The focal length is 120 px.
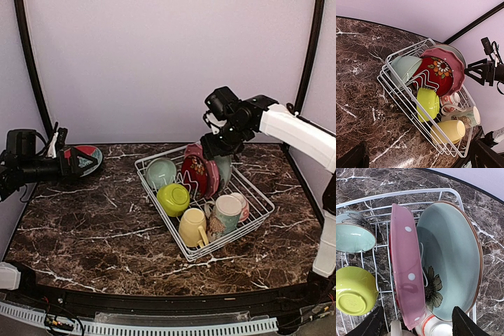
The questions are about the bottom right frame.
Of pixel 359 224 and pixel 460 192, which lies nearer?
pixel 359 224

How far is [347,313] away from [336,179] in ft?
1.524

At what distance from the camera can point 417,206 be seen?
0.320 metres

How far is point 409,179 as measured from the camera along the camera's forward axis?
1.091 ft

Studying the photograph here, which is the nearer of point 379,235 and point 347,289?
point 347,289

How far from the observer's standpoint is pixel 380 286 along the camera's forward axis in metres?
0.287

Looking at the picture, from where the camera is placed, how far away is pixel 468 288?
0.420 feet

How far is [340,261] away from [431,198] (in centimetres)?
32.0

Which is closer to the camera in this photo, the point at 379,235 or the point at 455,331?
the point at 455,331

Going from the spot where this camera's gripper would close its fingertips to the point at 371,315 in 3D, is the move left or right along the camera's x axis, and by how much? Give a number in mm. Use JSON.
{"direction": "left", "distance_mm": 34}

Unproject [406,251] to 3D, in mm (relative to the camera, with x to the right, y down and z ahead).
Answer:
(-12, 0, 105)

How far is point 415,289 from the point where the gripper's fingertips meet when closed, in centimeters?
2.1

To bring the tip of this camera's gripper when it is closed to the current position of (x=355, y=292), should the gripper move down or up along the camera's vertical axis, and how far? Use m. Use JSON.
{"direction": "down", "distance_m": 0.019}

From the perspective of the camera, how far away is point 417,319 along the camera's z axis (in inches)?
4.69

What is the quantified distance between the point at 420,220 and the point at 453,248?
0.358 ft

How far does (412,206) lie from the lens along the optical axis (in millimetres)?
319

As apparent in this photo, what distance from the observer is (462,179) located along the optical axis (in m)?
0.356

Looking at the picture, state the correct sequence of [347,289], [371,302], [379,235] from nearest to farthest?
1. [347,289]
2. [371,302]
3. [379,235]

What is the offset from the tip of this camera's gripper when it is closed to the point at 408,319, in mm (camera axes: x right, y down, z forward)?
(-10, 18, 17)

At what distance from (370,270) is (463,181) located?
1.362ft

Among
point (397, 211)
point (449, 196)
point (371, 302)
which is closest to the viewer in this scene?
point (397, 211)

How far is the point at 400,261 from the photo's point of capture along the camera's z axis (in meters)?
0.101

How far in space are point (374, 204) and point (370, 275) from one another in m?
0.212

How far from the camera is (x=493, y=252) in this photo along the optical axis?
31.3 centimetres

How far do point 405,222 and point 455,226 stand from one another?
0.069 meters

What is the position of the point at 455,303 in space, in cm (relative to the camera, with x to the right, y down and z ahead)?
(5.2, 7.4, 15.7)

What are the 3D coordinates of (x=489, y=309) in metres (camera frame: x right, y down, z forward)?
(0.211, 0.174, 0.290)
